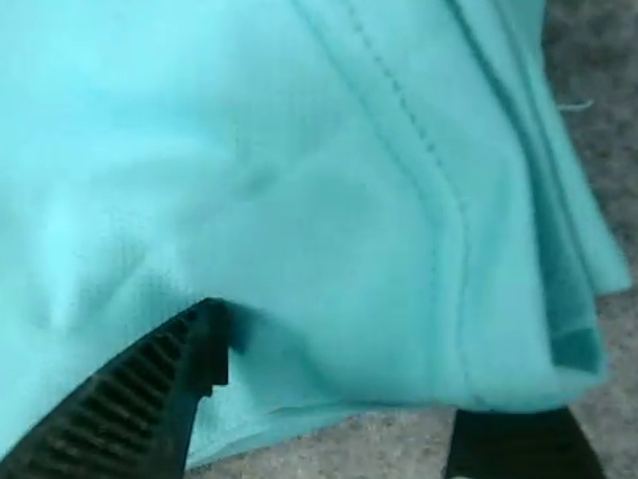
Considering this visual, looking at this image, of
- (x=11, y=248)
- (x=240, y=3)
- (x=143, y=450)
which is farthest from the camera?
(x=11, y=248)

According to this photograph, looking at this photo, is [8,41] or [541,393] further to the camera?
[8,41]

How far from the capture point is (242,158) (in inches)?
5.24

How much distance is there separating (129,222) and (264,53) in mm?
56

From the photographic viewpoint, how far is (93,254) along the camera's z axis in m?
0.15

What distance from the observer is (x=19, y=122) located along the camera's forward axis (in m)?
0.15

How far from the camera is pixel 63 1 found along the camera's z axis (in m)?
0.14

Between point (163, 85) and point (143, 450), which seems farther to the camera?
point (163, 85)

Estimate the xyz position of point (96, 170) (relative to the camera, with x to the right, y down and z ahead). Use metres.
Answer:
(-0.056, -0.017, 0.147)

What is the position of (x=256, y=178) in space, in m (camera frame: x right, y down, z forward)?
(-0.014, -0.014, 0.133)

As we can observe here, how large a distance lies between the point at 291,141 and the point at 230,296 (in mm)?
40

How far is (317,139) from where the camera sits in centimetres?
12.5

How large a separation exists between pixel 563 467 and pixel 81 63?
0.13 metres

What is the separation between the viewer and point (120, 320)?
15.8 cm

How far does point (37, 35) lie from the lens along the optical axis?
5.54 inches

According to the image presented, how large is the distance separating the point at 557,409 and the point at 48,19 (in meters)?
0.14

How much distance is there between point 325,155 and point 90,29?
0.06 meters

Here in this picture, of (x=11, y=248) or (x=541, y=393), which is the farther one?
(x=11, y=248)

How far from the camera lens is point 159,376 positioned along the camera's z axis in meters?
0.10

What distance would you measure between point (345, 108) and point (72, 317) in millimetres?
97

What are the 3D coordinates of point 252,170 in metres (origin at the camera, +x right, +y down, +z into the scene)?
(-0.015, -0.015, 0.133)

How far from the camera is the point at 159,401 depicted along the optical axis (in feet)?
0.33

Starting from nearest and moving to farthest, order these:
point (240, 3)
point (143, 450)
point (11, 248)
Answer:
1. point (143, 450)
2. point (240, 3)
3. point (11, 248)
